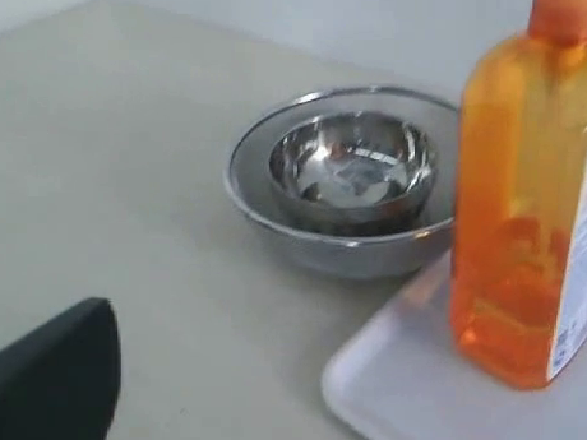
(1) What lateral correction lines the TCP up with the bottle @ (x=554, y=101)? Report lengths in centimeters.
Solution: Best guess: 8.6 cm to the right.
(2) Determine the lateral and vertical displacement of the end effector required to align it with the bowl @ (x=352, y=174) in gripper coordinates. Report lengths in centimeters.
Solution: Move the gripper 1.2 cm to the left and 11.6 cm down.
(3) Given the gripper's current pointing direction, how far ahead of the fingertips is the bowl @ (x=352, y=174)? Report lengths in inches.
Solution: Roughly 15.9 in ahead of the tips.
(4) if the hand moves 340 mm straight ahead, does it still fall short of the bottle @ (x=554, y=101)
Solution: No
